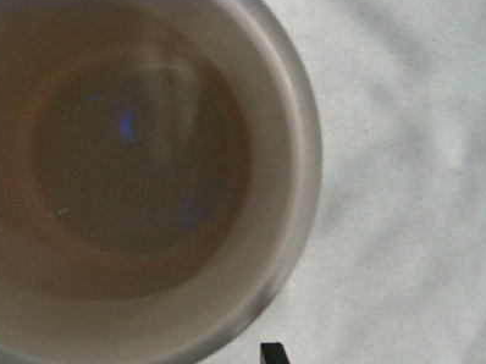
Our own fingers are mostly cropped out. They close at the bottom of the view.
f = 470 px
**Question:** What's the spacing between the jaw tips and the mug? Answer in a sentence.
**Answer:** The gap is 85 mm.

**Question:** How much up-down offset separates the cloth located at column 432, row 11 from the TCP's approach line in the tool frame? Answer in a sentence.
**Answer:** Moving 127 mm up aligns it.

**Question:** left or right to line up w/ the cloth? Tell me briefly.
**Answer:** Looks like right.

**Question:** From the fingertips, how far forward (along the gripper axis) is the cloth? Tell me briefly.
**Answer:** 35 mm or so.

